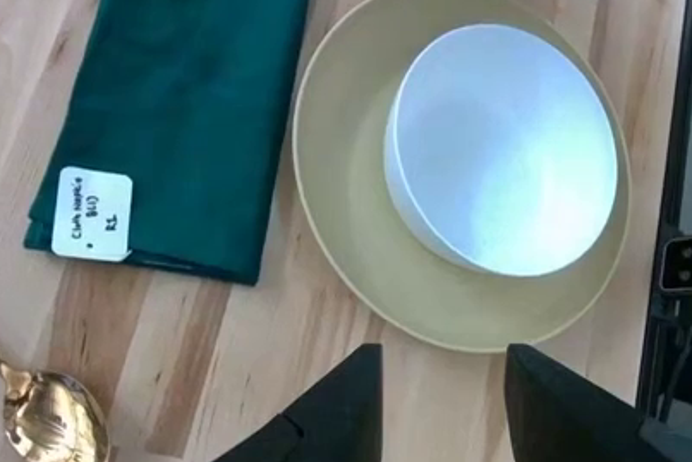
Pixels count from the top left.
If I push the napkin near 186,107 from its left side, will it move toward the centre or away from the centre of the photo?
toward the centre
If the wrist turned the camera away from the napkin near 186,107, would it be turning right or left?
right
